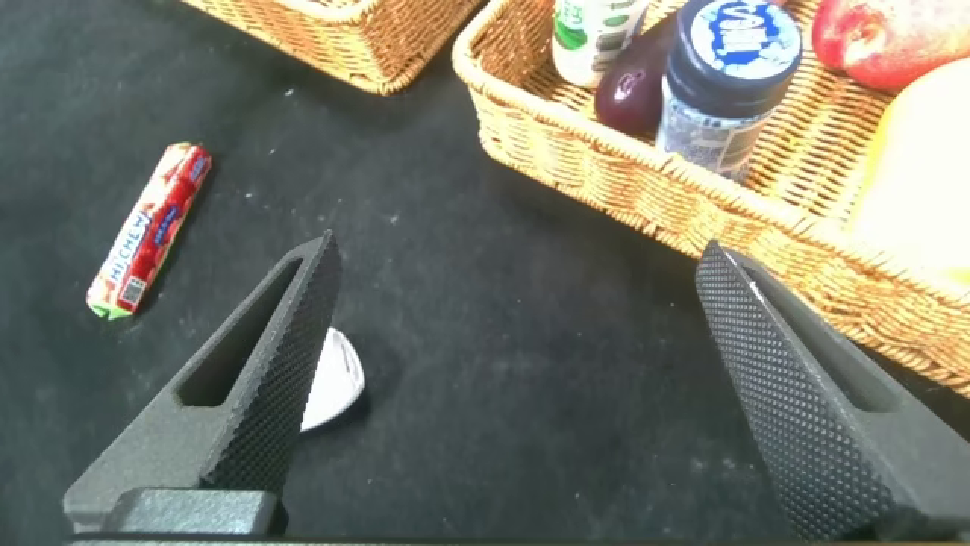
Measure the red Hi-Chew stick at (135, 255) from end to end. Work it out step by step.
Real span ≈ 13.2 cm
Edge pixels: (103, 316), (196, 146)
Span in the image = √((196 − 103)² + (316 − 146)²) = 194 px
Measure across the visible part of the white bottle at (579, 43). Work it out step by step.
Real span ≈ 4.4 cm
Edge pixels: (552, 43), (629, 43)
Span in the image = 629 − 552 = 77 px
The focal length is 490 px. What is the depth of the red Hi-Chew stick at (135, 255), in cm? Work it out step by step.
Distance from the camera = focal length × real span / span in the image = 490 × 13.2 / 194 = 33.3 cm
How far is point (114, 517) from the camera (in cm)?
6.2
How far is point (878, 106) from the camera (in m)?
0.26
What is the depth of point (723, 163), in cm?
22.9
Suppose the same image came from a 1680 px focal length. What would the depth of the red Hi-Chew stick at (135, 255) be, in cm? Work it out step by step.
Distance from the camera = focal length × real span / span in the image = 1680 × 13.2 / 194 = 114.3 cm
